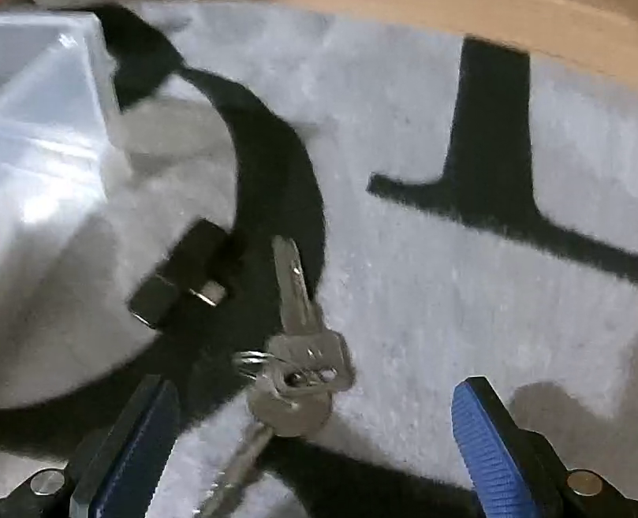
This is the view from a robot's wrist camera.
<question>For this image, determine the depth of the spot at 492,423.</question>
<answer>0.093 m.</answer>
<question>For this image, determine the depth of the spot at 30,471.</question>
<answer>0.123 m.</answer>
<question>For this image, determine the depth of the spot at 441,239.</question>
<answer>0.184 m.</answer>
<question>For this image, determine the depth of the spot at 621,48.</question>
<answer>0.277 m.</answer>
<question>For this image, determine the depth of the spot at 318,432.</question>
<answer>0.139 m.</answer>
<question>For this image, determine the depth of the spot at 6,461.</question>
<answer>0.123 m.</answer>
